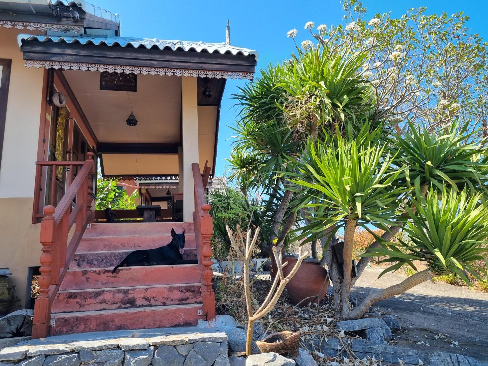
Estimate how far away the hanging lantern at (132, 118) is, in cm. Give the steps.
Opposite edges: (133, 113), (126, 124)
True size ≈ 27.4 cm
Size in the image = √((133 - 126)² + (124 - 113)²) = 13 px
Focal length ≈ 370 px
Depth = focal length × true size / size in the image = 370 × 27.4 / 13 = 779.8 cm
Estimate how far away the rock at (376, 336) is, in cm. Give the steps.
Opposite edges: (364, 335), (384, 335)
True size ≈ 22.1 cm
Size in the image = 384 - 364 = 20 px
Depth = focal length × true size / size in the image = 370 × 22.1 / 20 = 408.9 cm
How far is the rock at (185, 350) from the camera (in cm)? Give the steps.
Opposite edges: (175, 347), (193, 345)
True size ≈ 15.5 cm
Size in the image = √((193 - 175)² + (347 - 345)²) = 18 px
Depth = focal length × true size / size in the image = 370 × 15.5 / 18 = 318.6 cm
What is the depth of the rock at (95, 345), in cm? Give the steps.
Opposite edges: (73, 346), (118, 344)
True size ≈ 36.8 cm
Size in the image = √((118 - 73)² + (346 - 344)²) = 45 px
Depth = focal length × true size / size in the image = 370 × 36.8 / 45 = 302.6 cm
